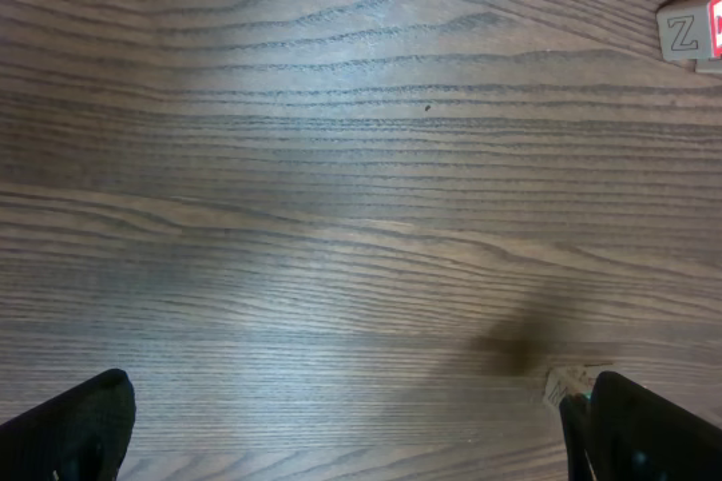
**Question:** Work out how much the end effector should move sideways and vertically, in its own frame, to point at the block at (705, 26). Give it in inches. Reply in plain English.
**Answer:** In gripper coordinates, pointing the fingers straight at the block at (705, 26) calls for a shift of 7.3 in to the right and 2.9 in up.

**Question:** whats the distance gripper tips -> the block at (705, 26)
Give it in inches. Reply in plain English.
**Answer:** The distance from the fingertips to the block at (705, 26) is 10.8 in.

